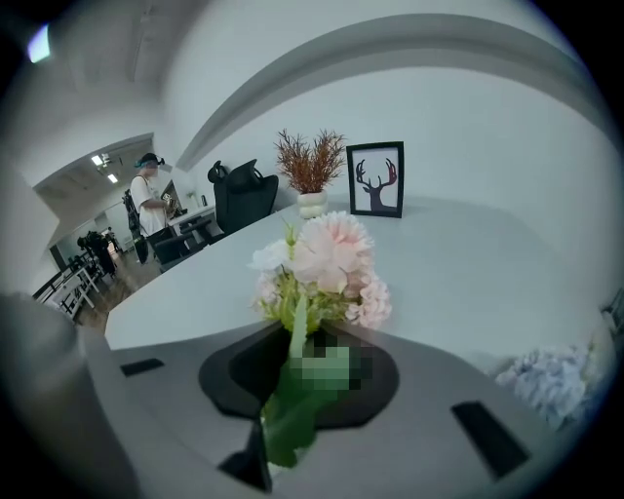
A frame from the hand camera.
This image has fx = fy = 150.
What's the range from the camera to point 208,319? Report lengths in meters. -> 0.17 m.
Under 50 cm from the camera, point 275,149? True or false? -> False.
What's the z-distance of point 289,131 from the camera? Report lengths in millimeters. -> 694 mm.
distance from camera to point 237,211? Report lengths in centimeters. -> 91 cm.
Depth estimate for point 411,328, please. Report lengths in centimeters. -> 12 cm.
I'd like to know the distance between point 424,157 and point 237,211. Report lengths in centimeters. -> 104 cm.
